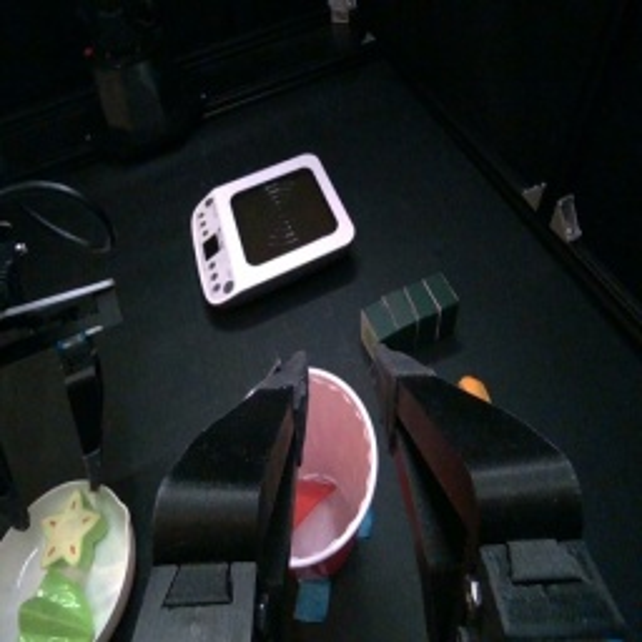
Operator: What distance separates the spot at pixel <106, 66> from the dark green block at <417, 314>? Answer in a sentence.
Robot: It comes to 53.0 centimetres.
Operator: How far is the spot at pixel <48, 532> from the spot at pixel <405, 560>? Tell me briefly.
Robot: About 29.7 centimetres.
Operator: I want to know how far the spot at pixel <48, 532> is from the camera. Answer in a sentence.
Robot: That's 32.4 centimetres.
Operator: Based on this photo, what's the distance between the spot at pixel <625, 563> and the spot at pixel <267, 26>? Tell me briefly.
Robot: ~85.6 centimetres
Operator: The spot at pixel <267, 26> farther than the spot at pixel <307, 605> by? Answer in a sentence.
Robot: The spot at pixel <267, 26> is farther by 50.1 centimetres.
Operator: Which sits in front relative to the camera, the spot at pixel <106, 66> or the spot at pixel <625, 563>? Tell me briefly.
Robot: the spot at pixel <625, 563>
